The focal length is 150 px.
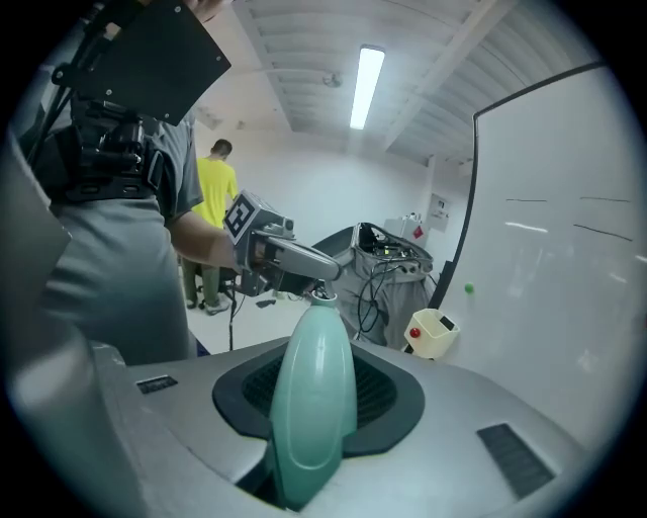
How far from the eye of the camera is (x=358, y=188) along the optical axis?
2.646 meters

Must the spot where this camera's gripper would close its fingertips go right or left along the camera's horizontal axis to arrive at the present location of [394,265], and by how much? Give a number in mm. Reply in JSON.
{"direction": "right", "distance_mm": 380}

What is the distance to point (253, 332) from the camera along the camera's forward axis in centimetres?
149.8

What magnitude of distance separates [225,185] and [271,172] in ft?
5.176

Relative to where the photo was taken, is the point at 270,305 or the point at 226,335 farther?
the point at 270,305

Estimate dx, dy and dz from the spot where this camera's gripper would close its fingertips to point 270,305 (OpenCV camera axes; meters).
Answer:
(-0.723, 0.634, 1.958)

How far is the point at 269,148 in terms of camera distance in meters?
2.562

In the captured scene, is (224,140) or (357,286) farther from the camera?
(224,140)

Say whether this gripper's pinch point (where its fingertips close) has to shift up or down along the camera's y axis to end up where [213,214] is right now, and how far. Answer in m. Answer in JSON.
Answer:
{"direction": "up", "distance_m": 0.457}

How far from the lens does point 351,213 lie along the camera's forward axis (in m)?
2.723

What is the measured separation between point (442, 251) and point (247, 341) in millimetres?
3480

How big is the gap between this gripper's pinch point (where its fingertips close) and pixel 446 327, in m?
0.482

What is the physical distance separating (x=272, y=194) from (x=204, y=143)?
2230 mm

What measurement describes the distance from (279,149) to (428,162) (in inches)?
117.31

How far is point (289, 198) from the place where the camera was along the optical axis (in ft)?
8.939

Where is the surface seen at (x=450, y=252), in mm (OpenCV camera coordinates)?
(2593, -84, 2574)

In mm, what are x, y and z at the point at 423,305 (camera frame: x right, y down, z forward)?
(562, 269, 743)

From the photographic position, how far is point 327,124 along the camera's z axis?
7.822 ft

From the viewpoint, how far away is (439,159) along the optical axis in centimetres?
225.5

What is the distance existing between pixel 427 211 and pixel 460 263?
2.646 meters

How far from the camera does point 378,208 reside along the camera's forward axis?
2.681 metres

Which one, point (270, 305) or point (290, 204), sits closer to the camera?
point (270, 305)

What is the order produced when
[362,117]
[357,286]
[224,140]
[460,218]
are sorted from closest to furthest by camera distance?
[357,286] → [224,140] → [362,117] → [460,218]

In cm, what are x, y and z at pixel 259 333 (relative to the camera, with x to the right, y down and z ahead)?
(-68.4, 83.9, 150.9)

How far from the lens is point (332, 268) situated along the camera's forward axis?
0.174m

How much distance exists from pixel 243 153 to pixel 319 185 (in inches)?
68.99

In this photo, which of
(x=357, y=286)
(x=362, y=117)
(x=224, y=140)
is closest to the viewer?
(x=357, y=286)
